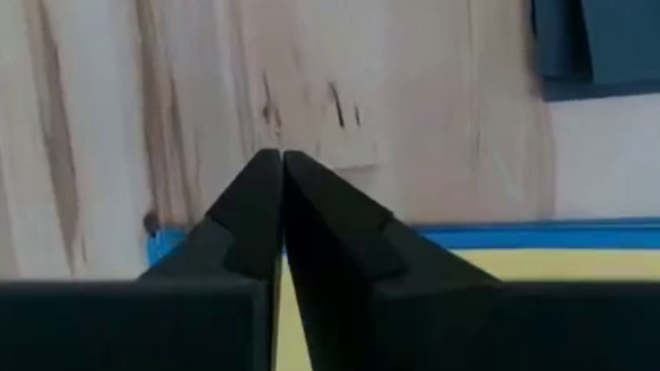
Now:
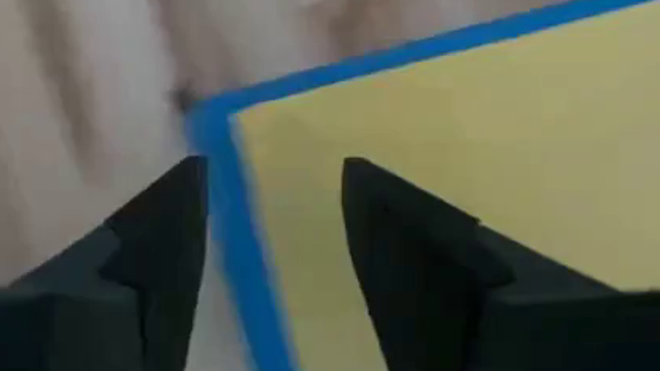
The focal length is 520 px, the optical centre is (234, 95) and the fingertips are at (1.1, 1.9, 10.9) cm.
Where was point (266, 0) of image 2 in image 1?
[234, 162]
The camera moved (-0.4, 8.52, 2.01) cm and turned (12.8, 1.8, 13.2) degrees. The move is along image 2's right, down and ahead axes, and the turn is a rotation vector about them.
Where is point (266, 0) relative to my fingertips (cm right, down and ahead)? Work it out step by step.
Match in image 1: (234, 162)
Lens distortion: small
With the camera's turn undone = (234, 162) rotated by (-12.8, -1.8, -13.2) degrees = (247, 285)
Disparity in y = 285 - 0 = 285 px
Pixels from centre = 285 - 95 = 190 px
Depth = (focal length * move down - pixels from centre * move ahead) / disparity = (520 * 8.52 - 190 * 2.01) / 285 = (4430.4 - 381.9) / 285 = 4048.5 / 285 = 14.2 cm
Right of the camera = (x - centre x) * depth / focal length = (266 - 234) * 14.2 / 520 = 0.9 cm
Down from the camera = (y - centre y) * depth / focal length = (0 - 95) * 14.2 / 520 = -2.6 cm
From the fingertips = (right, down, depth) - fingertips = (0.9, -2.6, 14.2) - (1.1, 1.9, 10.9) = (-0.2, -4.5, 3.3) cm
Would closing now pinch that exact spot? no
